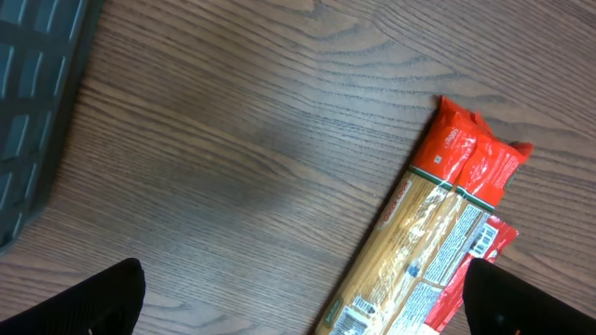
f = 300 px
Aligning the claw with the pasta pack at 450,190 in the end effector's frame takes 12.5 cm right and 5.3 cm down.
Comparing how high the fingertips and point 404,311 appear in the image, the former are higher.
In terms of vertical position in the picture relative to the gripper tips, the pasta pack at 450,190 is further up.
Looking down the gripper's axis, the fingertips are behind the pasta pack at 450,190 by 14.4 cm.
